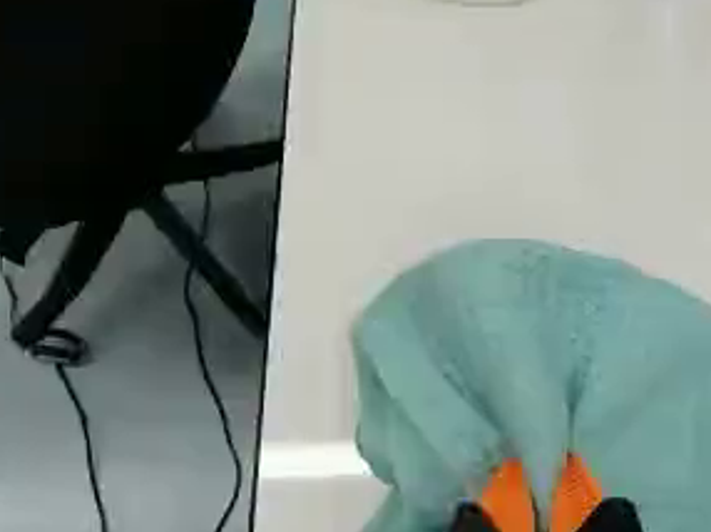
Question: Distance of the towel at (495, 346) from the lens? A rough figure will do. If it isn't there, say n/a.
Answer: 0.20 m

